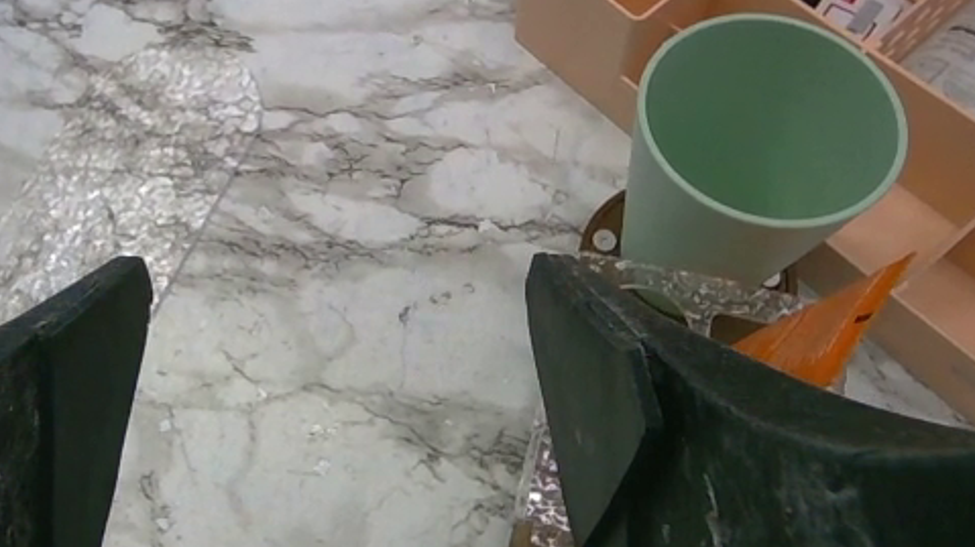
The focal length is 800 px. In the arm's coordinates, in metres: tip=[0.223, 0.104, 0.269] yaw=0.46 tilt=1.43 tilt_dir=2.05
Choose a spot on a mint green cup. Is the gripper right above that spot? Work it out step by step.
Mint green cup: pixel (770, 135)
Spot straight below the gripper: (419, 496)
Offset right in the picture ≈ 0.157 m
Offset up in the picture ≈ 0.119 m
Picture right, in the arm's axes = (cos(yaw), sin(yaw)) = (cos(0.46), sin(0.46)) = (0.896, 0.444)
Picture up, in the arm's axes = (-sin(yaw), cos(yaw)) = (-0.444, 0.896)
Move = offset right × picture right + offset up × picture up = 0.157 × (0.896, 0.444) + 0.119 × (-0.444, 0.896) = (0.088, 0.176) m
Target = tip + move = (0.223, 0.104) + (0.088, 0.176) = (0.311, 0.280) m
Length of the move = √(0.088² + 0.176²) = 0.197 m
Lined up (within 0.02 m)? 0.197 ≥ 0.02, so no
